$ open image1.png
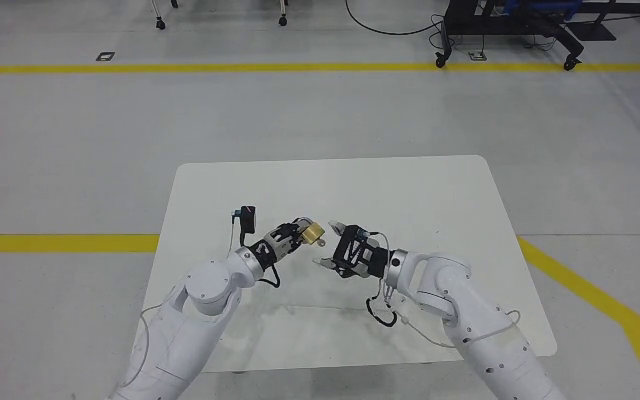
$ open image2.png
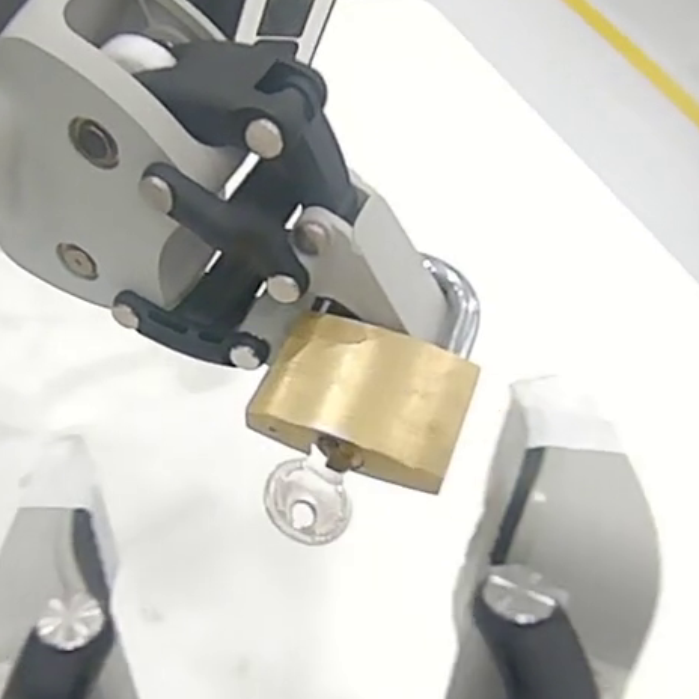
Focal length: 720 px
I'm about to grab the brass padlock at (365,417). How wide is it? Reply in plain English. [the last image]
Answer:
Just about 47 mm.
